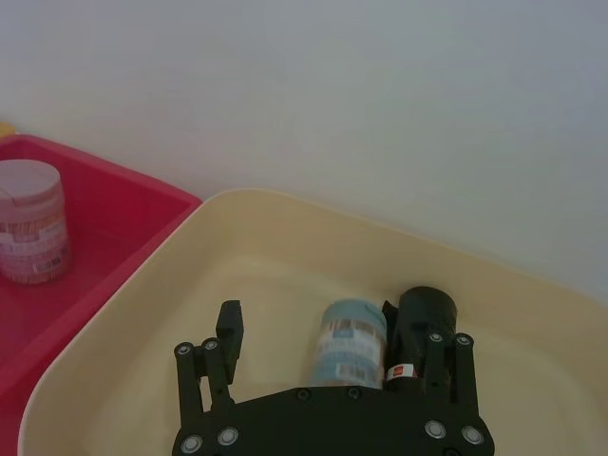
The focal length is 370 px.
### If I drew a straight line from the spot at pixel (x=541, y=407) to the teal-capped bottle at (x=351, y=343), how long would it be? Answer in a sentence.
The segment joining the spot at pixel (x=541, y=407) and the teal-capped bottle at (x=351, y=343) has a length of 7.0 inches.

### Tell me which of the teal-capped bottle at (x=351, y=343) and the spot at pixel (x=521, y=376) is more distant from the lens. Answer in a sentence.
Depth comparison of the teal-capped bottle at (x=351, y=343) and the spot at pixel (x=521, y=376): the farther is the spot at pixel (x=521, y=376).

### i need the depth for the spot at pixel (x=93, y=277)
Answer in a sentence.
The spot at pixel (x=93, y=277) is at a depth of 11.5 inches.

### What is the distance between the spot at pixel (x=95, y=241) and the spot at pixel (x=275, y=188), measured point to point? Answer in a sentence.
Between the spot at pixel (x=95, y=241) and the spot at pixel (x=275, y=188), the distance is 6.7 inches.

### Which is the far one, the spot at pixel (x=95, y=241) or the spot at pixel (x=543, y=82)? Answer in a sentence.
Checking the spot at pixel (x=95, y=241) against the spot at pixel (x=543, y=82), the farther from the camera turns out to be the spot at pixel (x=95, y=241).

### If you stretched a string from the spot at pixel (x=314, y=248) straight to the spot at pixel (x=521, y=376), how long would it be? Answer in a sentence.
As the crow flies, the spot at pixel (x=314, y=248) to the spot at pixel (x=521, y=376) is 8.3 inches.

